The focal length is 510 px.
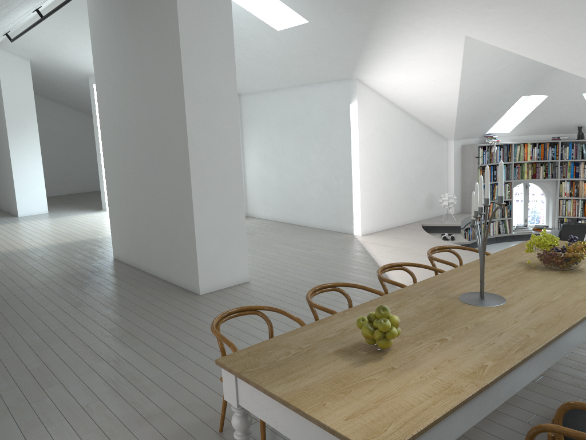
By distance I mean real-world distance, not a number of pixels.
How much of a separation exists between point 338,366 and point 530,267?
204 cm

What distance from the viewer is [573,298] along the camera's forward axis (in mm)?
2993

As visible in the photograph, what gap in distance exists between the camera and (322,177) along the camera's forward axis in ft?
30.1

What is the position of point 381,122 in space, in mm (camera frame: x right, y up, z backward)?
(1533, 1409, -8739)

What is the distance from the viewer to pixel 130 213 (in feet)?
23.5

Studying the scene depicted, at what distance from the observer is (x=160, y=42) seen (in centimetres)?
582

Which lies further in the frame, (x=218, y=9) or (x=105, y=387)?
(x=218, y=9)

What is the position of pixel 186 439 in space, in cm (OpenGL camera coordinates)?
(-66, -145, -314)

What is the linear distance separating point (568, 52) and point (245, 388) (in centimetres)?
558

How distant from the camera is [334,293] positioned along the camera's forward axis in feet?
18.8

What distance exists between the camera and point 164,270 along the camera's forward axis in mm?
6557

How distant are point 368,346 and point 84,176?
1703cm

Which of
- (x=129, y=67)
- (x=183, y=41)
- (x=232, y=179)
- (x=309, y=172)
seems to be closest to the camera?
(x=183, y=41)

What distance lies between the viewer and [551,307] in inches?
113

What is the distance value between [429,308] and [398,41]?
468cm

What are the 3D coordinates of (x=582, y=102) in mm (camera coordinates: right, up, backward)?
(5364, 1895, -9388)

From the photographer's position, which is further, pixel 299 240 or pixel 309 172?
pixel 309 172

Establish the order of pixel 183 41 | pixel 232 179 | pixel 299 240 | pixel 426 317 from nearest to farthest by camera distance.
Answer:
pixel 426 317, pixel 183 41, pixel 232 179, pixel 299 240

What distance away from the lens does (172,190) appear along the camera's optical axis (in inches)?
240

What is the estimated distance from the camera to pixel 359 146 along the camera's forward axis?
8422 mm

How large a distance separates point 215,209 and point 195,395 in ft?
8.67

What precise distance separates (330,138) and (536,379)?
19.3 feet

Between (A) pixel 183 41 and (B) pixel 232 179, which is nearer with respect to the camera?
(A) pixel 183 41
